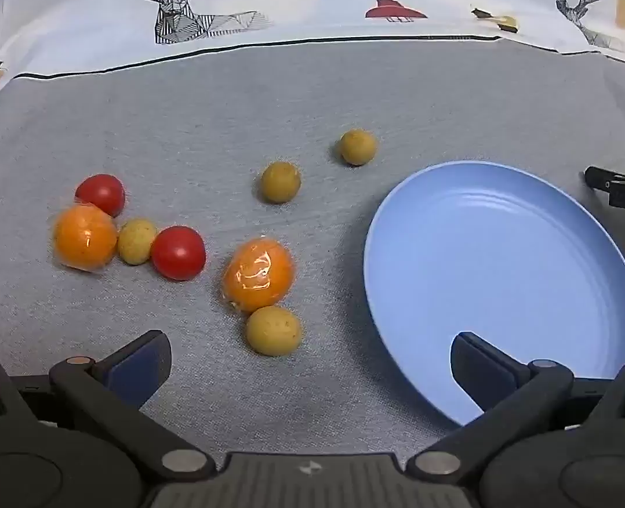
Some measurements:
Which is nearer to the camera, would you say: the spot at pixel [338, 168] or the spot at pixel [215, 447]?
spot at pixel [215, 447]
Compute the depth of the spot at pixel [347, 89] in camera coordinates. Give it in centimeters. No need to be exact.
36
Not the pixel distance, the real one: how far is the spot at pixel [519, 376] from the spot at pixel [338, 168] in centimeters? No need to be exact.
24
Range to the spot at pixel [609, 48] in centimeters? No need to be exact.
52
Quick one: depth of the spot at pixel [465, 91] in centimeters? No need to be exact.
38
